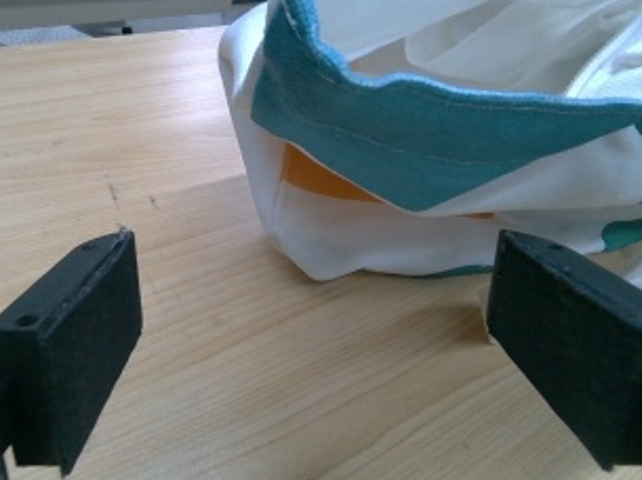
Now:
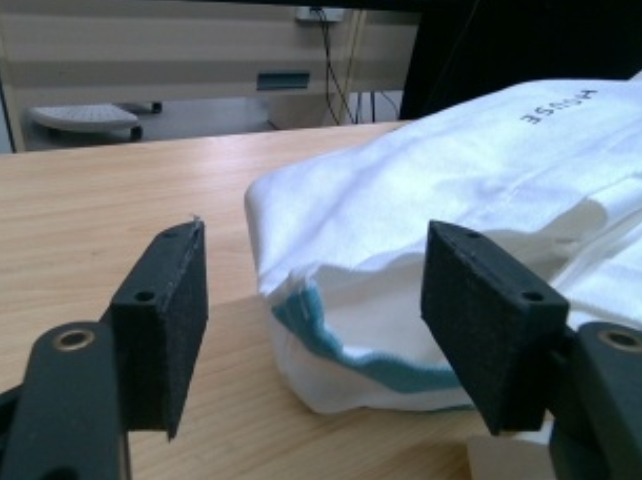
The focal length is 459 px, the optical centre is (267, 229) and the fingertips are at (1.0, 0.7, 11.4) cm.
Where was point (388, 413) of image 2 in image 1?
[393, 279]
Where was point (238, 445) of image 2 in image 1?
[227, 318]
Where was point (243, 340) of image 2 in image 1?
[227, 218]
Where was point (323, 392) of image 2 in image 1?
[321, 259]
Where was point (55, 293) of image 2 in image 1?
[12, 183]
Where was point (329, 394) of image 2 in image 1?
[327, 260]
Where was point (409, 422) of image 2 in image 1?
[415, 287]
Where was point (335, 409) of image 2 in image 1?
[334, 275]
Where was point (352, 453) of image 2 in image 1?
[354, 320]
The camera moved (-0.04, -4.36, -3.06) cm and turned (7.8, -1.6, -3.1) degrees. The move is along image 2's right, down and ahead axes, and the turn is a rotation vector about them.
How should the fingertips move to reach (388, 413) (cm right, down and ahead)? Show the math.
Same point in image 1: (393, 279)
Lens distortion: small
With the camera's turn undone = (393, 279) rotated by (-7.8, 1.6, 3.1) degrees = (406, 352)
Disparity in y = 352 - 413 = -61 px
Pixels from centre = 352 - 229 = 123 px
Depth = (focal length * move down - pixels from centre * move ahead) / disparity = (459 * (-4.36) - 123 * (-3.06)) / (-61) = (-2001.24 - (-376.38)) / (-61) = -1624.86 / (-61) = 26.6 cm
Right of the camera = (x - centre x) * depth / focal length = (388 - 267) * 26.6 / 459 = 7.0 cm
Down from the camera = (y - centre y) * depth / focal length = (413 - 229) * 26.6 / 459 = 10.7 cm
From the fingertips = (right, down, depth) - fingertips = (7.0, 10.7, 26.6) - (1.0, 0.7, 11.4) = (6.0, 10.0, 15.2) cm
Between the fingers? no
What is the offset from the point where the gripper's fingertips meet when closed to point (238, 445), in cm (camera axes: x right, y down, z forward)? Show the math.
Same point in image 1: (227, 318)
Lens distortion: small
With the camera's turn undone = (227, 318) rotated by (-7.8, 1.6, 3.1) degrees = (232, 383)
Disparity in y = 383 - 445 = -62 px
Pixels from centre = 383 - 229 = 154 px
Depth = (focal length * move down - pixels from centre * move ahead) / disparity = (459 * (-4.36) - 154 * (-3.06)) / (-62) = (-2001.24 - (-471.24)) / (-62) = -1530 / (-62) = 24.7 cm
Right of the camera = (x - centre x) * depth / focal length = (238 - 267) * 24.7 / 459 = -1.6 cm
Down from the camera = (y - centre y) * depth / focal length = (445 - 229) * 24.7 / 459 = 11.6 cm
From the fingertips = (right, down, depth) - fingertips = (-1.6, 11.6, 24.7) - (1.0, 0.7, 11.4) = (-2.6, 10.9, 13.3) cm
Between the fingers? no
